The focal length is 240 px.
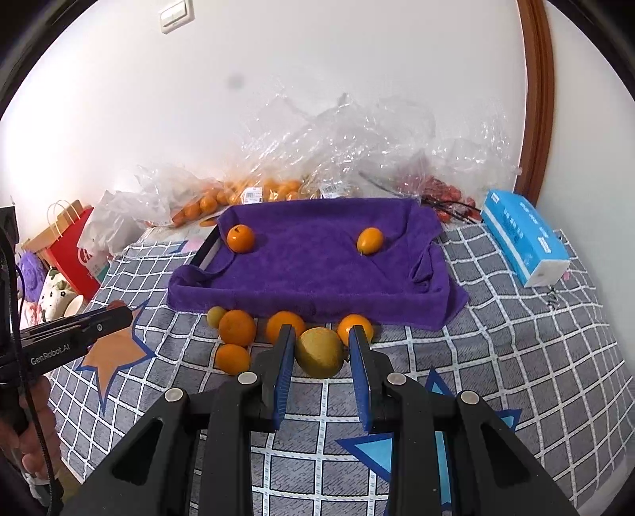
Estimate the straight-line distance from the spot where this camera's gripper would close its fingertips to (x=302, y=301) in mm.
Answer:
120

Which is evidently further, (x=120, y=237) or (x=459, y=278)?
(x=120, y=237)

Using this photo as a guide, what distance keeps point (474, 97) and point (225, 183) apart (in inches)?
22.56

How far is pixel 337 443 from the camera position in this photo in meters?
0.163

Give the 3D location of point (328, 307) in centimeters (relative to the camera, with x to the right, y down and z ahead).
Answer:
(0.7, 3.7, 24.6)

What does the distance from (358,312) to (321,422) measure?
0.375 ft

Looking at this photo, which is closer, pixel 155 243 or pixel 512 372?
pixel 512 372

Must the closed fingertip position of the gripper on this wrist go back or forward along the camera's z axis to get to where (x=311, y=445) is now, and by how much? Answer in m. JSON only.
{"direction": "forward", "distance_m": 0.034}

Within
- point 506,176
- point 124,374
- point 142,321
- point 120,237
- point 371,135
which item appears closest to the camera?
point 124,374

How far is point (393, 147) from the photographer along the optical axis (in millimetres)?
324

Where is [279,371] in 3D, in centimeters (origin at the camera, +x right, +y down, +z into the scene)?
(-1.5, 3.4, 7.7)

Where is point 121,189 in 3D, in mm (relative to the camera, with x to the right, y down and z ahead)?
(-639, -258, 549)

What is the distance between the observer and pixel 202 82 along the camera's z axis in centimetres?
36.9

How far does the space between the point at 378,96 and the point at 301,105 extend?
0.156 m

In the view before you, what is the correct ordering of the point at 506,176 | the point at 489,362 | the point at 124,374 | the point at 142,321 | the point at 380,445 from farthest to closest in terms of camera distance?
the point at 506,176 > the point at 142,321 > the point at 124,374 > the point at 489,362 > the point at 380,445

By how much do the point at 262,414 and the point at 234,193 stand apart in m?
0.492

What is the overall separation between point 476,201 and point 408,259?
0.745 ft

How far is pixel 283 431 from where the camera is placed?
175 millimetres

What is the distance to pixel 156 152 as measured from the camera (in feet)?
1.580

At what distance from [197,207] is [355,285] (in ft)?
1.299

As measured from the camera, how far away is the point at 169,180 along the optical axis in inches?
14.85

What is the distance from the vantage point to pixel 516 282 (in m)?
0.247

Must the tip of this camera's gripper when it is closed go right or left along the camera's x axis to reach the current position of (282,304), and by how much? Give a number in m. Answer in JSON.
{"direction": "left", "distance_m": 0.043}

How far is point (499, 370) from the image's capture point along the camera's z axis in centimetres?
17.8

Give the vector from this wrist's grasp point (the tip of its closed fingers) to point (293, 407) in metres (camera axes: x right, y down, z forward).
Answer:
(-0.027, 0.087, 0.066)

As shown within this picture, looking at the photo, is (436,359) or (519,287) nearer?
(436,359)

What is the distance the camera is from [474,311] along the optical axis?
0.785 ft
